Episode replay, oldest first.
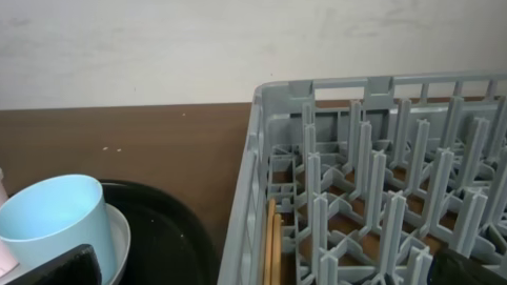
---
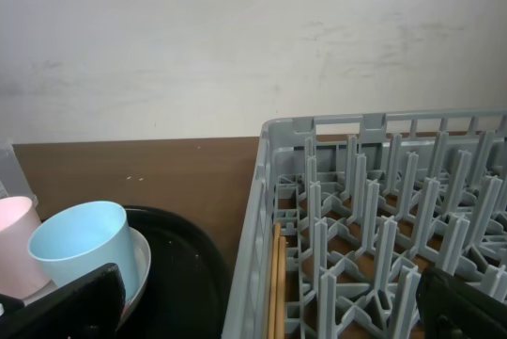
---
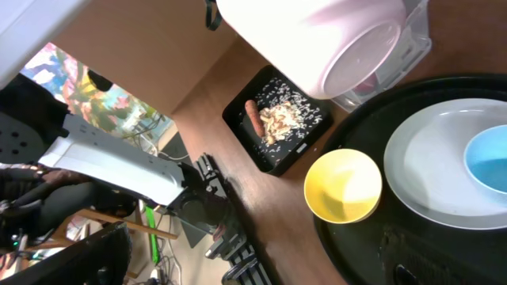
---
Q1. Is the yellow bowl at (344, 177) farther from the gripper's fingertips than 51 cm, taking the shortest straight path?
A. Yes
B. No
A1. B

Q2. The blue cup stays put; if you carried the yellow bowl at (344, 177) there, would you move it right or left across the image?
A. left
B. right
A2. B

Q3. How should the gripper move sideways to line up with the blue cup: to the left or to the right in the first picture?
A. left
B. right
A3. A

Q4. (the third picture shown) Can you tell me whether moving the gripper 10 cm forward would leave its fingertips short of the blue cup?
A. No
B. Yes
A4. B

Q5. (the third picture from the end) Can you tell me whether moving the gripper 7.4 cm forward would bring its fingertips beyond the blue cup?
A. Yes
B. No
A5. B

